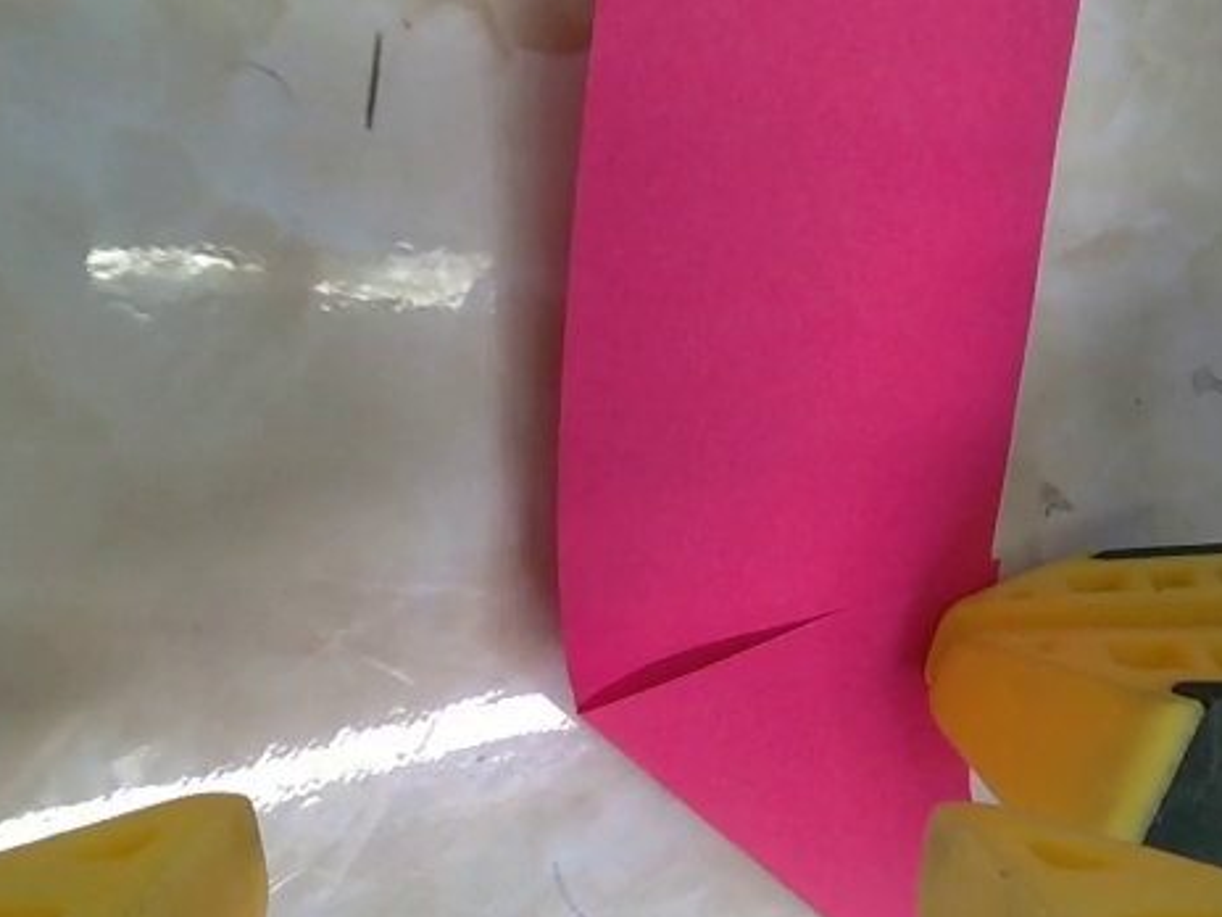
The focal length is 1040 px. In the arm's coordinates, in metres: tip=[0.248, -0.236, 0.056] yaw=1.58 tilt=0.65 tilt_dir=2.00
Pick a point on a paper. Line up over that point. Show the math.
Paper: at (828, 85)
Where the gripper would land: (396, 686)
Gap right in the image: about 0.064 m
Gap up in the image: about 0.074 m
Image right, in the arm's axes = (cos(yaw), sin(yaw)) = (cos(1.58), sin(1.58)) = (-0.009, 1.000)
Image up, in the arm's axes = (-sin(yaw), cos(yaw)) = (-1.000, -0.009)
Move = gap right * image right + gap up * image up = 0.064 * (-0.009, 1.000) + 0.074 * (-1.000, -0.009) = (-0.075, 0.063) m
Goal = tip + move = (0.248, -0.236) + (-0.075, 0.063) = (0.173, -0.173) m
Distance to move = sqrt((-0.075)^2 + 0.063^2) = 0.098 m
Lined up before the move (within 0.02 m)? 0.098 >= 0.02, so no
